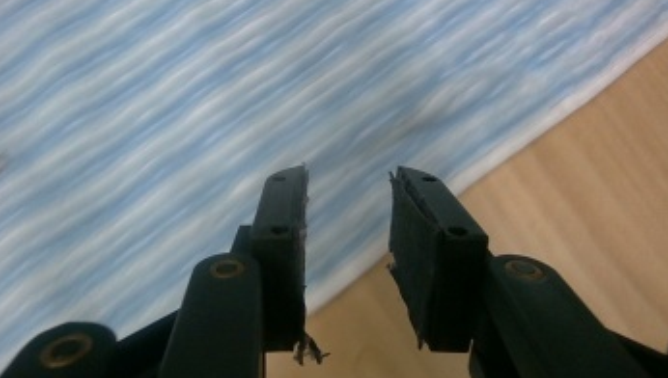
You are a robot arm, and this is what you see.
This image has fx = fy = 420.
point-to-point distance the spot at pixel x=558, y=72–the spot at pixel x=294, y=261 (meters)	0.18
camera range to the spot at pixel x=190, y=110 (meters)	0.18
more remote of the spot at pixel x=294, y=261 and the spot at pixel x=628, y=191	spot at pixel x=628, y=191
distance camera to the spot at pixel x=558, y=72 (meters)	0.20
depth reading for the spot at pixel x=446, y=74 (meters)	0.19
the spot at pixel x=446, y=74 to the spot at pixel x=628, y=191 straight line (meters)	0.10
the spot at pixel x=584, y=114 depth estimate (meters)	0.20
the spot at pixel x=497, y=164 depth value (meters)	0.19
